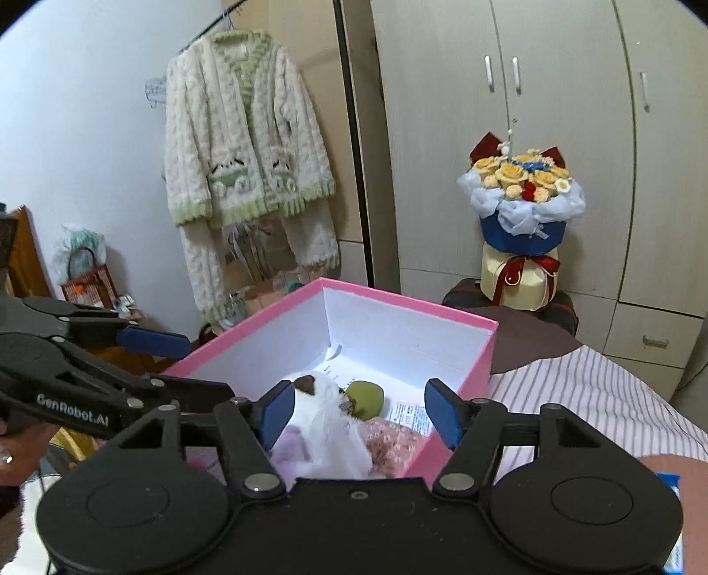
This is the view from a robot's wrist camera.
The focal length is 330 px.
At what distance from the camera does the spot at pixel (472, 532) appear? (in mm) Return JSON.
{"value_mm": 43}
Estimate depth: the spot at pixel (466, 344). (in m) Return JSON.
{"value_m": 0.29}
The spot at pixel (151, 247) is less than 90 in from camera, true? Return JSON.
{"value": true}
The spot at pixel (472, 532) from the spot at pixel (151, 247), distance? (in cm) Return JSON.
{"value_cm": 160}
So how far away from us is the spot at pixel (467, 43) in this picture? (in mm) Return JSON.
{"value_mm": 618}
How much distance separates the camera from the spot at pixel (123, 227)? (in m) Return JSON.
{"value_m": 1.14}
